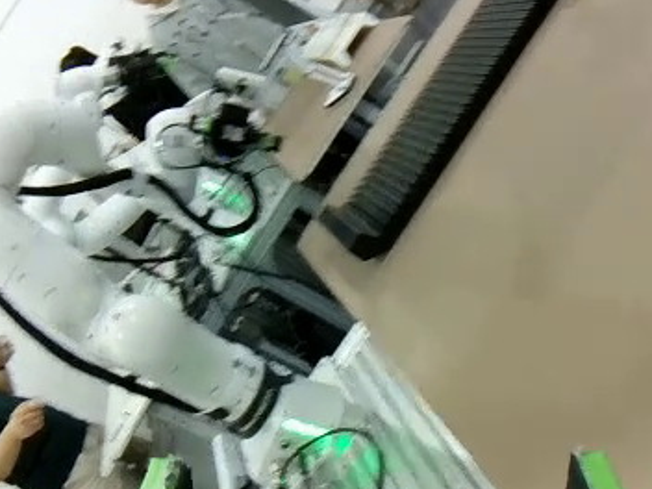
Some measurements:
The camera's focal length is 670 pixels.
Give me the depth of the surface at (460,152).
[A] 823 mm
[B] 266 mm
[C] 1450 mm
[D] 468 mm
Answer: A
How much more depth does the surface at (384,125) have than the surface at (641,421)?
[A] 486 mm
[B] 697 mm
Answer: B
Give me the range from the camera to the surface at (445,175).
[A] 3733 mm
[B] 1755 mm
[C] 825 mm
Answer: C
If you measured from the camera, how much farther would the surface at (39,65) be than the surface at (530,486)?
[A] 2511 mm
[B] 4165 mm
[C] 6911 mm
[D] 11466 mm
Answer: B
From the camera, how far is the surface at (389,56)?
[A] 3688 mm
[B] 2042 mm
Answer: B
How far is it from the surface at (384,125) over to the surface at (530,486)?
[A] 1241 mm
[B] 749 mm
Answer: B
